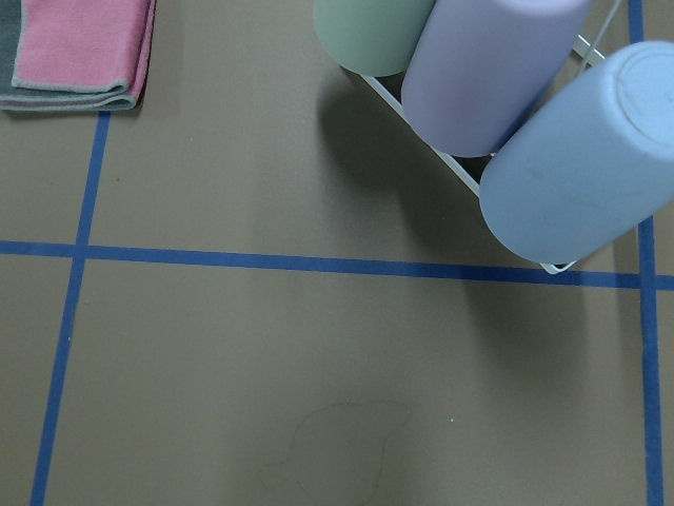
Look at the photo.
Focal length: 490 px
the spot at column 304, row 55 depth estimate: 0.377 meters.
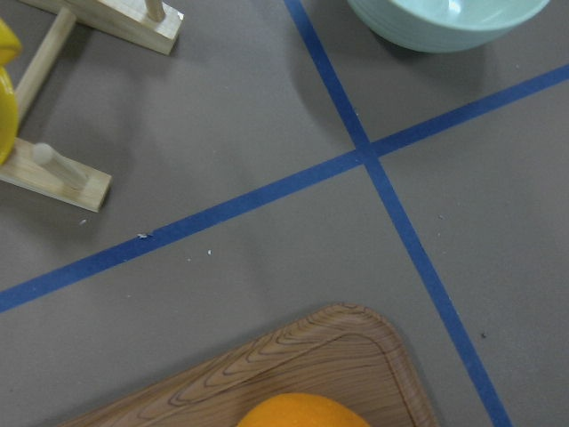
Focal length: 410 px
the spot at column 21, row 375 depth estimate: 0.195 meters.
